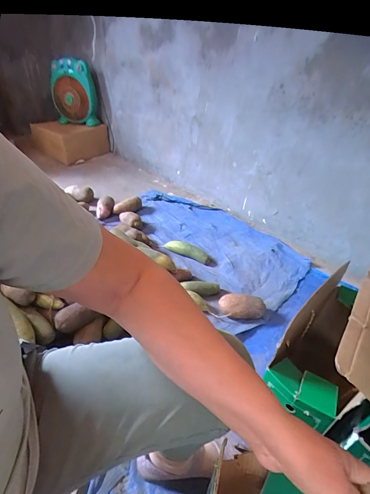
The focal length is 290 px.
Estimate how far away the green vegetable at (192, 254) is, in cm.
117.7
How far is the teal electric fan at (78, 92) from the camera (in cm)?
145.9
